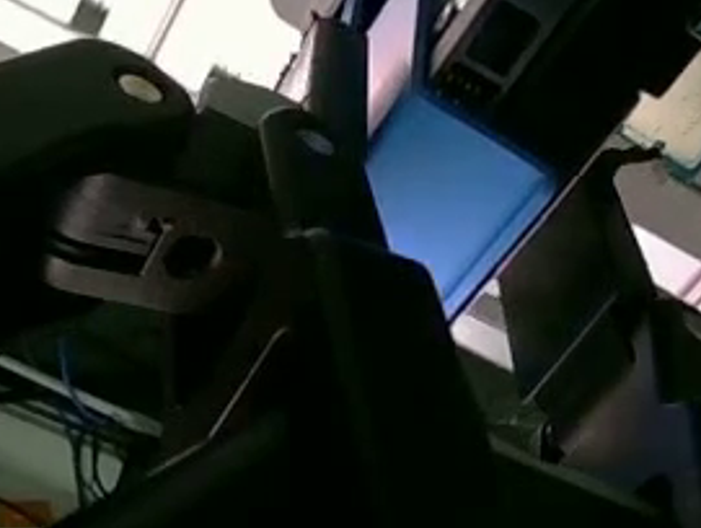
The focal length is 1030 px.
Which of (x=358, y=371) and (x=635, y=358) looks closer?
(x=358, y=371)

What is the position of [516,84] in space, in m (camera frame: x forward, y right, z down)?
(0.119, 0.019, -0.021)

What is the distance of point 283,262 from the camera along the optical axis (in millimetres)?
96

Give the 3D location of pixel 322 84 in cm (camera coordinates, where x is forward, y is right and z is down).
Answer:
(12.8, -0.4, -2.3)

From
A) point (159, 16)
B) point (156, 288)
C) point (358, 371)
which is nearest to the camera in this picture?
point (358, 371)

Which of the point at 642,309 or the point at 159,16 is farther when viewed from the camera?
the point at 159,16

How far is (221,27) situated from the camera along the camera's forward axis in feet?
0.913

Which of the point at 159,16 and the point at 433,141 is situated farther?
the point at 159,16

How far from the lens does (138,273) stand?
104 mm

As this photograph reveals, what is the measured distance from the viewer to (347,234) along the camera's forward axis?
9.9 centimetres

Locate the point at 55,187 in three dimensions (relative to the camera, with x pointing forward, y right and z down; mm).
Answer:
(95, -27, -7)

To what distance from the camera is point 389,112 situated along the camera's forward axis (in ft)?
0.402

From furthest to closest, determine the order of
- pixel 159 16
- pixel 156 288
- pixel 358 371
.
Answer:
pixel 159 16
pixel 156 288
pixel 358 371

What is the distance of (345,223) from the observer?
0.333 feet

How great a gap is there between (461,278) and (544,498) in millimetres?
49

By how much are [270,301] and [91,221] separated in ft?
0.066

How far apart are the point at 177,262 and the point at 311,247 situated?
0.020 metres

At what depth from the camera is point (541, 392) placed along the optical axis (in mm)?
127

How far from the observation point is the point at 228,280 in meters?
0.107

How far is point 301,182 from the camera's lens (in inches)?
4.14

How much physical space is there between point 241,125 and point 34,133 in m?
0.030

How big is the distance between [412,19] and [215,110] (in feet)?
0.110

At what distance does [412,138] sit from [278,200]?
0.96 inches
